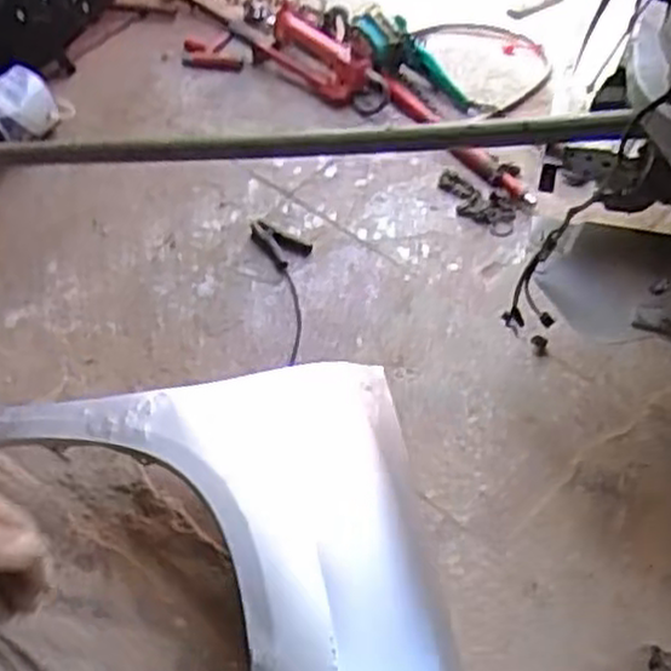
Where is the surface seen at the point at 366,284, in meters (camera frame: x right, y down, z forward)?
(0.068, -0.101, 1.816)

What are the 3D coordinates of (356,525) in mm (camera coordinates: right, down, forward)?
(39, 338, 1458)

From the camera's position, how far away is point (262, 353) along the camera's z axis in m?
1.739

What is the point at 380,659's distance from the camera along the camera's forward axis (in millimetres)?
1310

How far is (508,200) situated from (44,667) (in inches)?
52.58

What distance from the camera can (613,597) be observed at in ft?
4.475

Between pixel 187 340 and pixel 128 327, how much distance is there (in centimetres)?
12.1

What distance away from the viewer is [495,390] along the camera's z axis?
1658mm

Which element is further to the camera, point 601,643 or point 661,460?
point 661,460

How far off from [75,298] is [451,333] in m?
0.805

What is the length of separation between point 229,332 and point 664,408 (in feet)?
2.850

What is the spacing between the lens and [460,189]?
193.9cm

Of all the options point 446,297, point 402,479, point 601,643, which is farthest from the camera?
point 446,297

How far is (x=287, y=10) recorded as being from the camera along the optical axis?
228.0 cm

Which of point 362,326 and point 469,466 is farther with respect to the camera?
point 362,326

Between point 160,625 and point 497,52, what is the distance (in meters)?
1.681

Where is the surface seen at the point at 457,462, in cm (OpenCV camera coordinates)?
(22.9, 24.1, 155.6)

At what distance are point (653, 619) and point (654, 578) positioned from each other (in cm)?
7.4

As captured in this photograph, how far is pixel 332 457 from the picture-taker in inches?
59.24

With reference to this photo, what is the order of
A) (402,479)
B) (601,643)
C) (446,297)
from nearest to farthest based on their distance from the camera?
(601,643), (402,479), (446,297)

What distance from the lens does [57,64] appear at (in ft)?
7.419

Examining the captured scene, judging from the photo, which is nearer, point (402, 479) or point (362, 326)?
point (402, 479)

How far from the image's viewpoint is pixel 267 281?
1.833 metres
